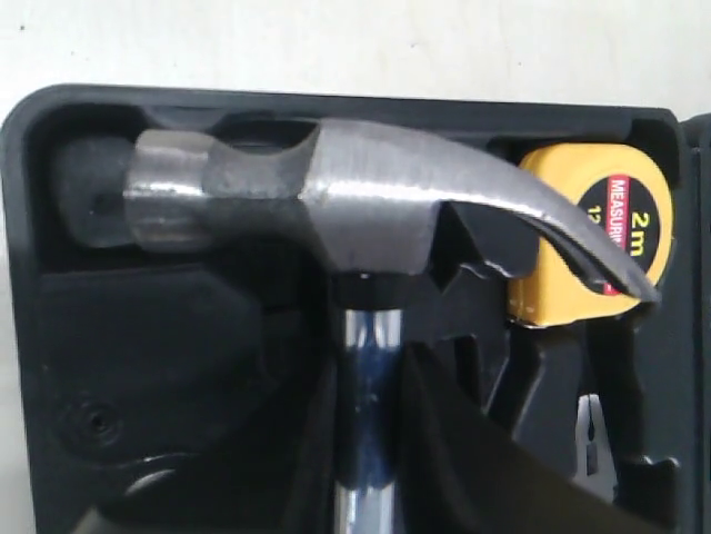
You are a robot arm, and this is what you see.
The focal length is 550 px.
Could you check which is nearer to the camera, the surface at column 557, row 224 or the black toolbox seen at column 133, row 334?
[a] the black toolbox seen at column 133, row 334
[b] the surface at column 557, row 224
[b] the surface at column 557, row 224
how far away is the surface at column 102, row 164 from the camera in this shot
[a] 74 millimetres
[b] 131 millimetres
[b] 131 millimetres
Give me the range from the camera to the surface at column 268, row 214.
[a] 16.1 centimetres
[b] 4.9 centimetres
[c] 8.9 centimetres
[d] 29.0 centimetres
[c] 8.9 centimetres
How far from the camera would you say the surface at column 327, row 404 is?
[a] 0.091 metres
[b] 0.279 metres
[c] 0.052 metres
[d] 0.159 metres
[a] 0.091 metres
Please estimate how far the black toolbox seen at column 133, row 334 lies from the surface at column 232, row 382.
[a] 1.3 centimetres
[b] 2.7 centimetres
[b] 2.7 centimetres
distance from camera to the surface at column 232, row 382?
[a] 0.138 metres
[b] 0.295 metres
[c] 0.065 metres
[a] 0.138 metres
